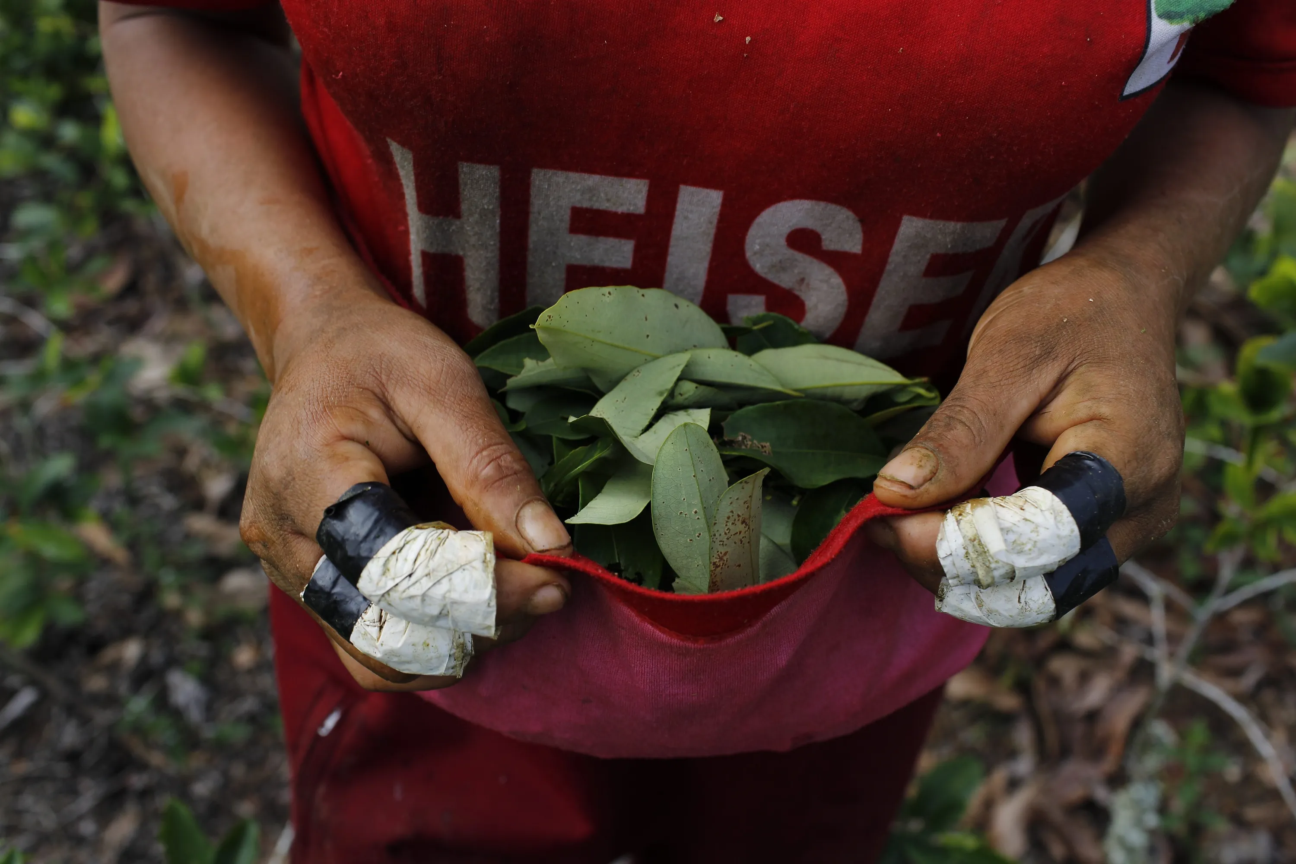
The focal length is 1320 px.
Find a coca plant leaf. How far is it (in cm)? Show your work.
Location: (624, 328)
Edge pixels: (535, 331), (718, 325)
Span in pixels = √((718 - 535)² + (331 - 325)²) = 183 px
Real span ≈ 6.6 cm
Distance from the camera = focal length · real span / span in pixels = 1320 · 6.6 / 183 = 47.6 cm
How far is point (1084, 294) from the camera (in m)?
0.475
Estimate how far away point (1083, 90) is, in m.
0.446
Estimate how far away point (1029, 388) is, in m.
0.447
